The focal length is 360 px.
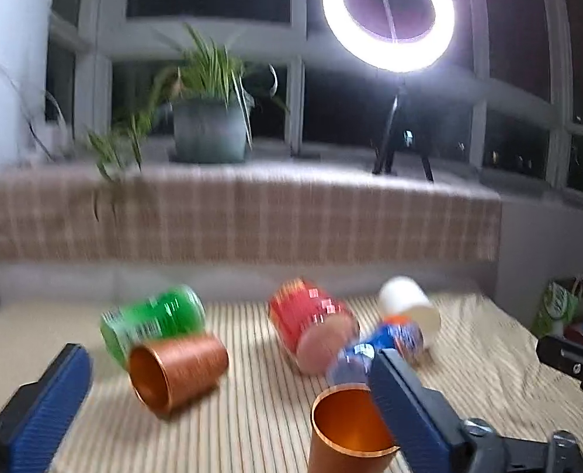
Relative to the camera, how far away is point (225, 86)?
56.1 cm

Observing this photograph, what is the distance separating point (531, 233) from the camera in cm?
70.4

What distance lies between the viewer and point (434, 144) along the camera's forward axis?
1.478 metres

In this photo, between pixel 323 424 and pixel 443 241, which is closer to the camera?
pixel 323 424

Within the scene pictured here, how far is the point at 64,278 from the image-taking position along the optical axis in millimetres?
477

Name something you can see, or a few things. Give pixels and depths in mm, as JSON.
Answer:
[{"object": "green can", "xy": [155, 323], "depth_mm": 371}, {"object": "red can", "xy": [309, 327], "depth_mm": 366}, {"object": "patterned copper cup", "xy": [179, 374], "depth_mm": 292}, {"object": "plain orange metal cup", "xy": [345, 451], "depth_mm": 194}]

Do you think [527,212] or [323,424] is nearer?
[323,424]

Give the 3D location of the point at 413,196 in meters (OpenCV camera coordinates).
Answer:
(0.210, -0.068, 0.587)

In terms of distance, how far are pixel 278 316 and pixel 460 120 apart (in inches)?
58.18

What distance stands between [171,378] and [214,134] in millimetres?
412

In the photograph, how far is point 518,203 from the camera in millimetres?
664

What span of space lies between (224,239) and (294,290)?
153mm

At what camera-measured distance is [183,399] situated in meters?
0.298

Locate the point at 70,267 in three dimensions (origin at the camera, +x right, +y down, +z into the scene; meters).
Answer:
(-0.336, 0.046, 0.476)

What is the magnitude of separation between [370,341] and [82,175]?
0.436 metres

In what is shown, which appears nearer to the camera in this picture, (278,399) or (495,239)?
(278,399)

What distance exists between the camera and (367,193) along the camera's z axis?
0.563 meters

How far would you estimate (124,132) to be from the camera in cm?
42.8
